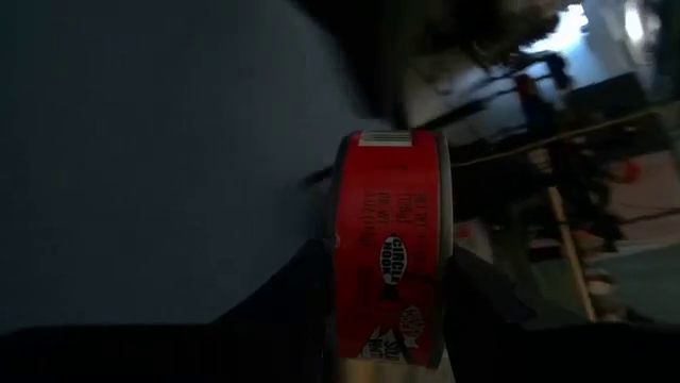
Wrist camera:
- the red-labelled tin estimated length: 6.7 centimeters.
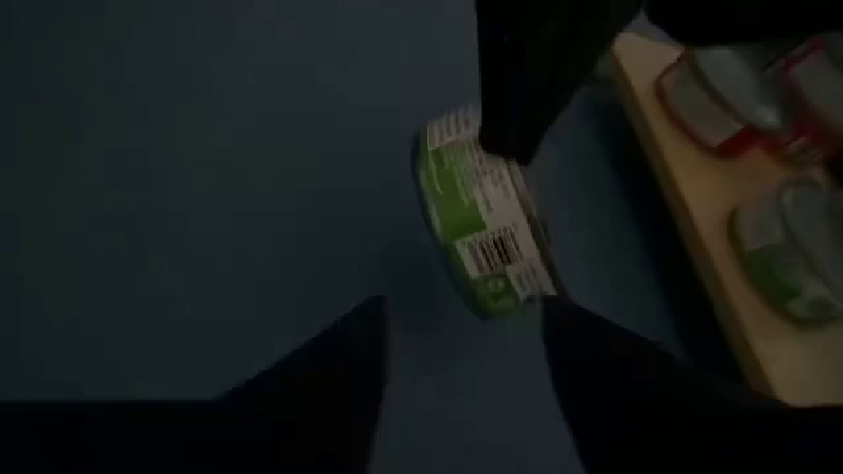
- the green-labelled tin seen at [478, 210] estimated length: 7.0 centimeters.
